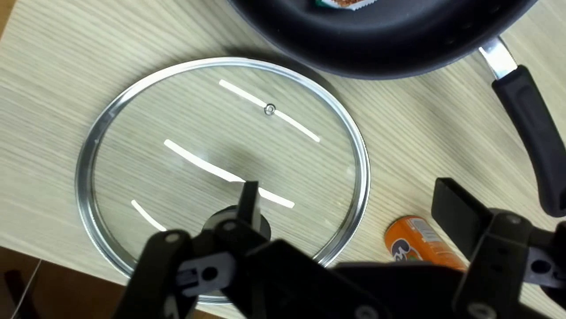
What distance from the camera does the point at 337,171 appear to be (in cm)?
33.6

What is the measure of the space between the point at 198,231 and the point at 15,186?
166 mm

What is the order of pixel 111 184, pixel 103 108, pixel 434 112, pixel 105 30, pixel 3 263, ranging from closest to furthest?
pixel 105 30 < pixel 103 108 < pixel 111 184 < pixel 434 112 < pixel 3 263

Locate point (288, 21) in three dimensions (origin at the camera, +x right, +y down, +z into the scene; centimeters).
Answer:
(0.2, -10.4, 24.9)

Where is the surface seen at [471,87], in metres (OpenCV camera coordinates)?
(0.184, -0.067, 0.319)

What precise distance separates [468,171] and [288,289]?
0.35 m

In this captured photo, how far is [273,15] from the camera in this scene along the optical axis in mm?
242

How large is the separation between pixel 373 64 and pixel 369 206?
176 millimetres

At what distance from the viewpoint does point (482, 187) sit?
379 mm

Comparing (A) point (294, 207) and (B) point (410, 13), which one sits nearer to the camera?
(B) point (410, 13)

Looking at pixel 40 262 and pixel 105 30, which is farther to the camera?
pixel 40 262

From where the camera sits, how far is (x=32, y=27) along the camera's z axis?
0.779 feet

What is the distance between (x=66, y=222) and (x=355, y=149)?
11.43 inches

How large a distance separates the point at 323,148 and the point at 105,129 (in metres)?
0.20

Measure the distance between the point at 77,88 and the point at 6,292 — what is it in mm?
1285

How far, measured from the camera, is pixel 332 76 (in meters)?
0.29

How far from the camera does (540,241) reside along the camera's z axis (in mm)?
109

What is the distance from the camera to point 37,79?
25.3 cm

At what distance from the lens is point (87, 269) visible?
1.103 ft

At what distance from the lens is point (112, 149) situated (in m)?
0.29

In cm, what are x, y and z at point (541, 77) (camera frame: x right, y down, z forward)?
(25.8, -7.9, 32.6)

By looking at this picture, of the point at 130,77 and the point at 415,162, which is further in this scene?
the point at 415,162

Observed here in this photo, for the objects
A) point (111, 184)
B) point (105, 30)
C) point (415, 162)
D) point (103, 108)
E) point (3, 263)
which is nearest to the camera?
point (105, 30)
